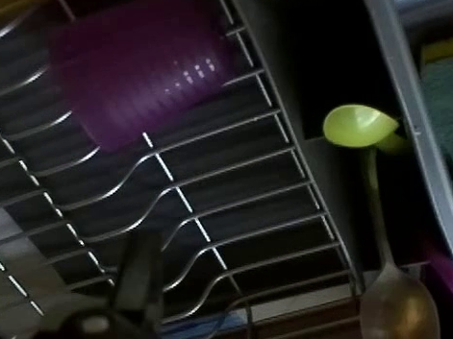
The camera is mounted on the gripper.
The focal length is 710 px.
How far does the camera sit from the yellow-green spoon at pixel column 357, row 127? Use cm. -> 32.5cm
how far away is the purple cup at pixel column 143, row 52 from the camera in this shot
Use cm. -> 36.3cm
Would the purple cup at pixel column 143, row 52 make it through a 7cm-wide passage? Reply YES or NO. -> NO
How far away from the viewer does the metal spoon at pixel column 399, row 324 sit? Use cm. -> 37.3cm
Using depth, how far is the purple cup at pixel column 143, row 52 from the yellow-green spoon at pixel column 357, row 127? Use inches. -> 4.6in
